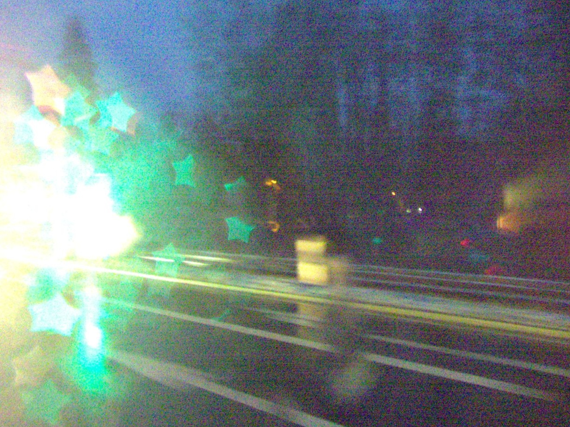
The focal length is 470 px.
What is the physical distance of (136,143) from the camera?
7138cm

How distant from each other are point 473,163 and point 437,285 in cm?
1320

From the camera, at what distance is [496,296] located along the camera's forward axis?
10712 millimetres

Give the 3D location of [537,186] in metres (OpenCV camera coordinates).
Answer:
(23.84, -2.49, 45.39)

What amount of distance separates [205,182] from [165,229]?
14.8 feet

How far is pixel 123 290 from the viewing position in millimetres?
14793

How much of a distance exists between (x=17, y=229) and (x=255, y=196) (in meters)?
29.9

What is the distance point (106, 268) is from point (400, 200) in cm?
3947

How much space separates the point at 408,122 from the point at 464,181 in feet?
107

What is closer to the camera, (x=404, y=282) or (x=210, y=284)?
(x=210, y=284)

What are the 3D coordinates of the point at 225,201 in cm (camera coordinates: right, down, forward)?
(-387, -73, 3008)

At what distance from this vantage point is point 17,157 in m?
71.1

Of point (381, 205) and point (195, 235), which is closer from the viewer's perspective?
point (195, 235)

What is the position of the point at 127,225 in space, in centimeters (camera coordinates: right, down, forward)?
(-1035, 74, 3004)

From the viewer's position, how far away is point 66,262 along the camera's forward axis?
1498 cm

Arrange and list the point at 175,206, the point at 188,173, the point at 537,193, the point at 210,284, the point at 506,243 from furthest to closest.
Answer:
the point at 506,243
the point at 537,193
the point at 175,206
the point at 188,173
the point at 210,284

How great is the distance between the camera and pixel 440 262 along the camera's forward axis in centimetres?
2747

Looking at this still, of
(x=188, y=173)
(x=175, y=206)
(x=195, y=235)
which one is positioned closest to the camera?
(x=188, y=173)

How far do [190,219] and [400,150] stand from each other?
25810mm

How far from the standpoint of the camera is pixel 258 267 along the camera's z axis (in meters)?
15.2

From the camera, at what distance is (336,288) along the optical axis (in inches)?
369

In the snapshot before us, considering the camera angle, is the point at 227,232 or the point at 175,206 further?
the point at 175,206

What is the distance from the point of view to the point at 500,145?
71.4 ft
